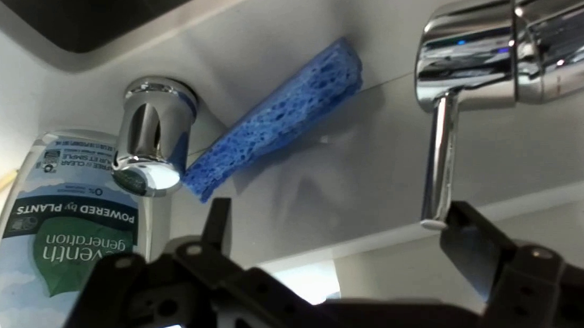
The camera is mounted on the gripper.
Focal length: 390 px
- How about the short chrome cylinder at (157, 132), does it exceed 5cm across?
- No
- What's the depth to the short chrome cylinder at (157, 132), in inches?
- 8.7in
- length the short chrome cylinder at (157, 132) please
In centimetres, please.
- 7.3cm
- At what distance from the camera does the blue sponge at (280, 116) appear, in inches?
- 7.3in
